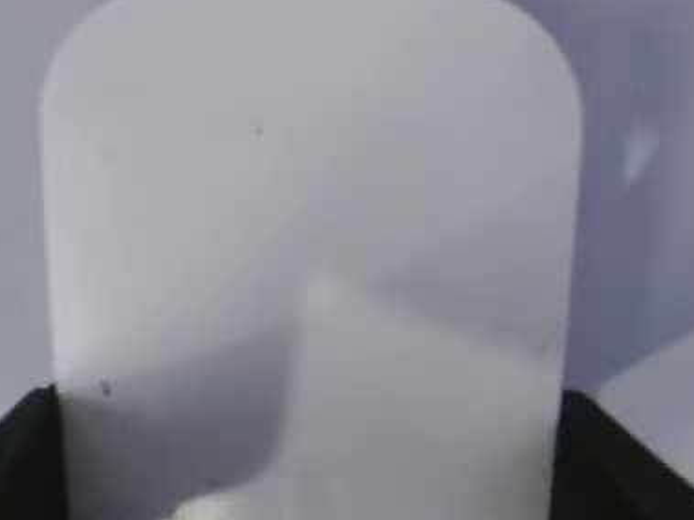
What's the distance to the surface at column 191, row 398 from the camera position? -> 10.7 centimetres.
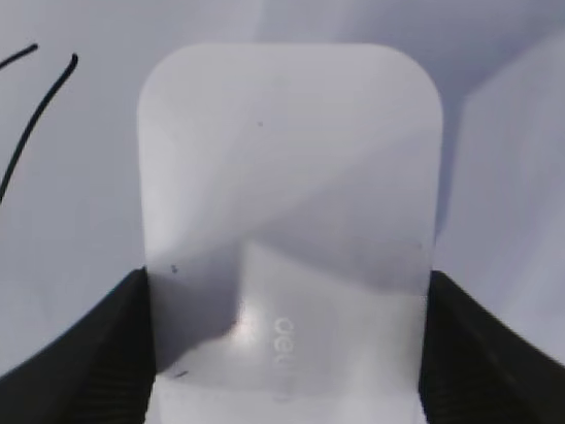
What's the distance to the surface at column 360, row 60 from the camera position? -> 9.6 centimetres.
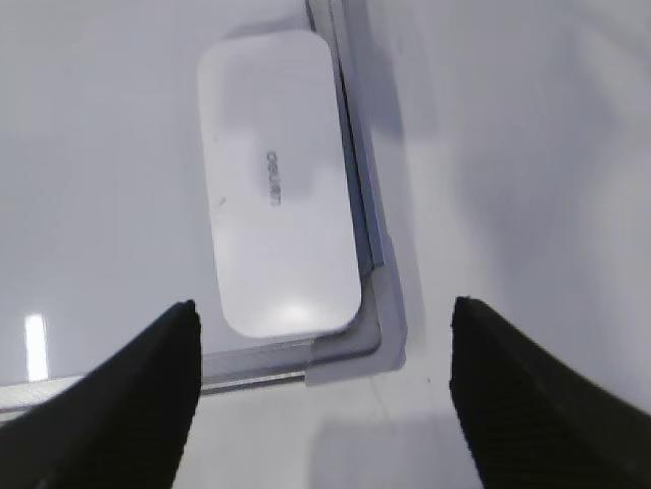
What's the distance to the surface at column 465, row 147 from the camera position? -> 23.9 centimetres.
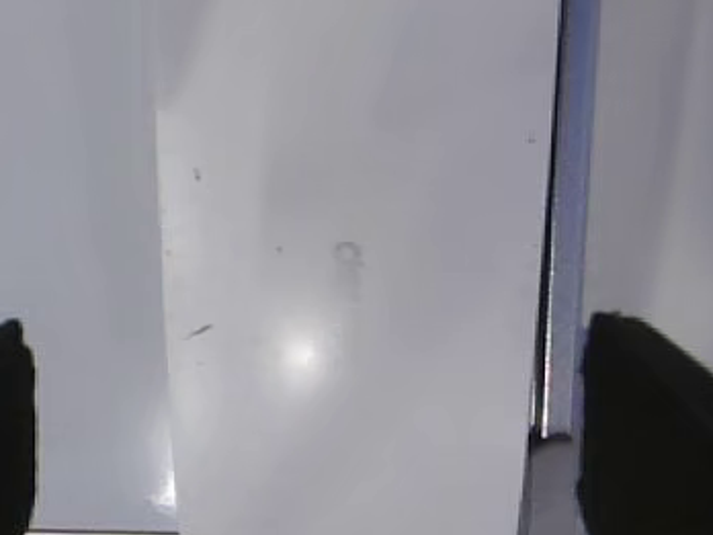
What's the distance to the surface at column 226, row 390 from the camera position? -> 18.3 centimetres.
